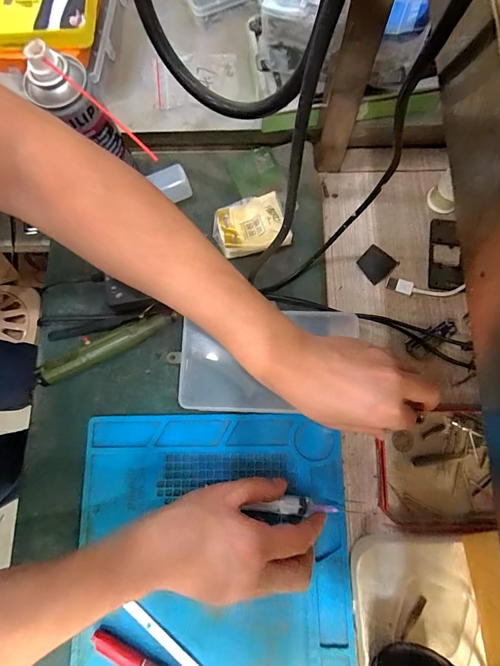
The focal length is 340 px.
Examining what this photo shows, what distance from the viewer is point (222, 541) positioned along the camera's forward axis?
0.251 m

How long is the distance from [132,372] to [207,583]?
200 millimetres

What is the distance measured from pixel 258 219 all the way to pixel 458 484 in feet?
1.085

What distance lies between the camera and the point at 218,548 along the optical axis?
24.9 centimetres

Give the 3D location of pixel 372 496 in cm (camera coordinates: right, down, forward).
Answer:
(11.8, 15.7, 33.0)

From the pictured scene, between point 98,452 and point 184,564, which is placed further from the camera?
point 98,452

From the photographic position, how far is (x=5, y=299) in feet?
3.784

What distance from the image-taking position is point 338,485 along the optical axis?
13.08 inches

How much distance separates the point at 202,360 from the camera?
1.125 ft

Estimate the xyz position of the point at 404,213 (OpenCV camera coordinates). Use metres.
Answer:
(0.176, -0.136, 0.390)

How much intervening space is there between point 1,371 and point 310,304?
53.0 cm

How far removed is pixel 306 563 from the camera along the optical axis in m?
0.278

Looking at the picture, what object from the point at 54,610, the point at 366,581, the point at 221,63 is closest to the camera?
the point at 54,610

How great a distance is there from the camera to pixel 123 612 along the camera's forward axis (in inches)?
12.32

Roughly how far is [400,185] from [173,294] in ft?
1.009

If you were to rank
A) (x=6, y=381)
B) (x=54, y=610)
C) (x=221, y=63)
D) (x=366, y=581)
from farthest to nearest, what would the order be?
(x=6, y=381), (x=221, y=63), (x=366, y=581), (x=54, y=610)

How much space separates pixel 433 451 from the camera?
1.099 feet

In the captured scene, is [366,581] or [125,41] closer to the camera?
[366,581]

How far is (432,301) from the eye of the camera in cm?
36.5

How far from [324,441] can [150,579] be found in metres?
0.185

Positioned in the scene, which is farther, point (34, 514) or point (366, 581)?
point (34, 514)

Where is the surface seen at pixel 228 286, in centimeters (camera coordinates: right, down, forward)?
(-1.5, -3.4, 25.0)

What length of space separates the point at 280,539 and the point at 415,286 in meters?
0.279
